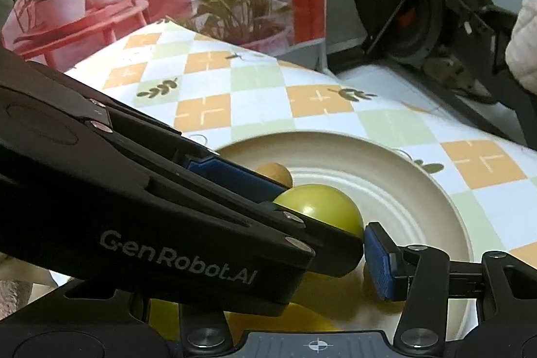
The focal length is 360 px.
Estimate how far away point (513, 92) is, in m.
0.808
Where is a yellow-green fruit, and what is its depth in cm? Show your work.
Position in the image: (323, 203)
Endpoints: (289, 189), (362, 219)
Apparent size = √((362 - 289)² + (219 - 189)²) = 79 px
Actual size ≈ 3.3 cm
Depth = focal length · actual size / apparent size = 360 · 3.3 / 79 = 15.0 cm
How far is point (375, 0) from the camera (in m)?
1.169
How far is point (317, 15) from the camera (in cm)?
103.5
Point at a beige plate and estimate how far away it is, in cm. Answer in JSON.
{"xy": [393, 194], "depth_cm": 22.6}
